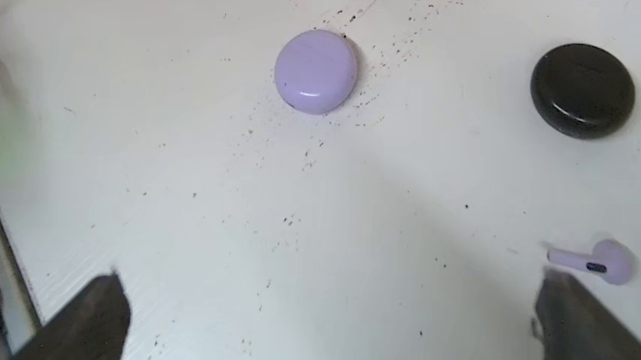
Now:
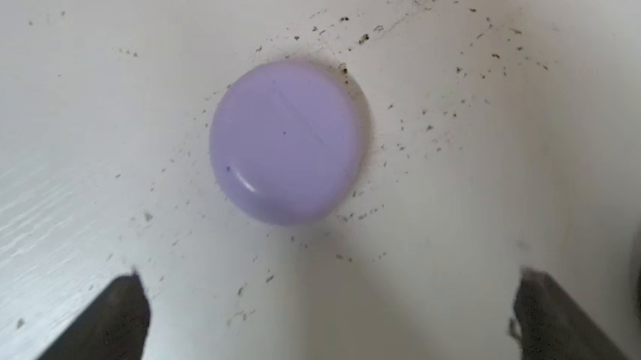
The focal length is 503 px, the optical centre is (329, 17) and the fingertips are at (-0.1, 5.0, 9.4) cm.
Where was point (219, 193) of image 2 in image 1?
[285, 107]
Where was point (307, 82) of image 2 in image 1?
[319, 37]
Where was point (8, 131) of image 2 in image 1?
[170, 111]
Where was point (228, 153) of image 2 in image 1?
[285, 76]
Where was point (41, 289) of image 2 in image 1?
[201, 177]
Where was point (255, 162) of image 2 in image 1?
[299, 78]
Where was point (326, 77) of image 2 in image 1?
[330, 33]
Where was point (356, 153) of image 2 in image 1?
[357, 70]
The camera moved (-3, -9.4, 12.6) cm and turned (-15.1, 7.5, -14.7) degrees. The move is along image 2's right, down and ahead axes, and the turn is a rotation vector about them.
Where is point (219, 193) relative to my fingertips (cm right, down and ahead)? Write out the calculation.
Match in image 1: (285, 107)
Lens distortion: small
With the camera's turn undone = (285, 107) rotated by (15.1, -7.5, 14.7) degrees = (214, -48)
Disparity in y = -48 - 193 = -241 px
Pixels from centre = -48 - 17 = -65 px
Depth = (focal length * move down - pixels from centre * move ahead) / disparity = (503 * (-9.4) - (-65) * 12.6) / (-241) = (-4728.2 - (-819)) / (-241) = -3909.2 / (-241) = 16.2 cm
Right of the camera: about -3.6 cm
Down from the camera: about 5.3 cm
From the fingertips = (right, down, depth) - fingertips = (-3.6, 5.3, 16.2) - (-0.1, 5.0, 9.4) = (-3.5, 0.3, 6.8) cm
Between the fingers? no
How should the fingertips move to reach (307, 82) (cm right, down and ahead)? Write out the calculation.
Match in image 1: (319, 37)
Lens distortion: small
With the camera's turn undone = (319, 37) rotated by (15.1, -7.5, 14.7) degrees = (264, -109)
Disparity in y = -109 - 82 = -191 px
Pixels from centre = -109 - 17 = -126 px
Depth = (focal length * move down - pixels from centre * move ahead) / disparity = (503 * (-9.4) - (-126) * 12.6) / (-191) = (-4728.2 - (-1587.6)) / (-191) = -3140.6 / (-191) = 16.4 cm
Right of the camera = (x - centre x) * depth / focal length = (307 - 329) * 16.4 / 503 = -0.7 cm
Down from the camera = (y - centre y) * depth / focal length = (82 - 17) * 16.4 / 503 = 2.1 cm
From the fingertips = (right, down, depth) - fingertips = (-0.7, 2.1, 16.4) - (-0.1, 5.0, 9.4) = (-0.6, -2.9, 7.0) cm
Between the fingers? no
